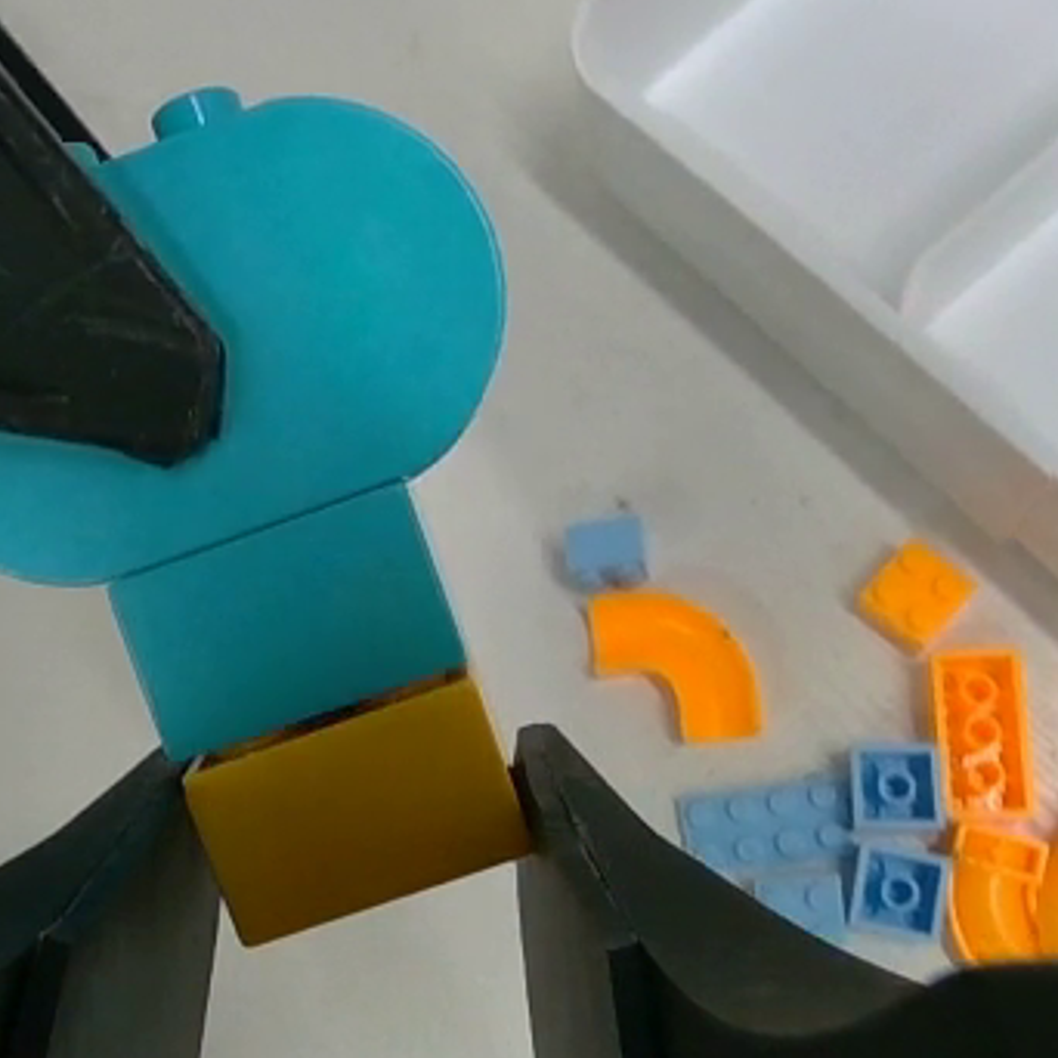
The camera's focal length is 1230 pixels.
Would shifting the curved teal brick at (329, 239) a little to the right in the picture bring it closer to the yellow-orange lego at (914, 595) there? yes
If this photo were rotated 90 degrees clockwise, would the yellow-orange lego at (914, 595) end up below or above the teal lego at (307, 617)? below
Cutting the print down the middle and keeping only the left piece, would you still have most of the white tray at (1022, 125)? no
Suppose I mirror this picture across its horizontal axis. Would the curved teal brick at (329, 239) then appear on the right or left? left
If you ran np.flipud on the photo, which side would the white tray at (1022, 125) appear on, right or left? right
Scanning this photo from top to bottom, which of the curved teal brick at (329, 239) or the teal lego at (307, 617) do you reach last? the teal lego
